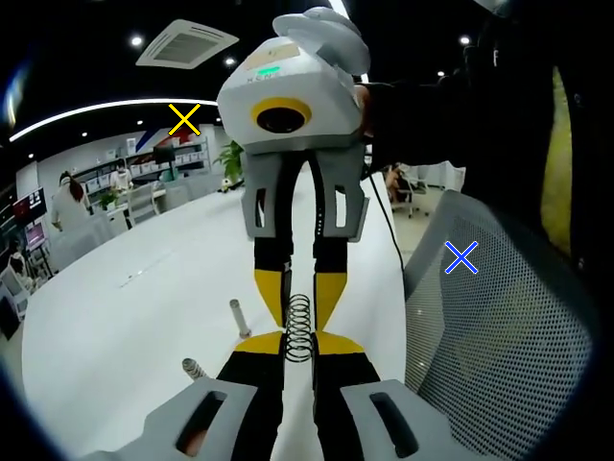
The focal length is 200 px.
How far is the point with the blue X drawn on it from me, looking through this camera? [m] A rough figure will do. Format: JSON {"result_m": 0.2}
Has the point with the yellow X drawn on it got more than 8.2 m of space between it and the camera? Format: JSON {"result": false}
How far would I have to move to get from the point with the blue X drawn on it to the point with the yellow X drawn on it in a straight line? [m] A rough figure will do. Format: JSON {"result_m": 6.7}
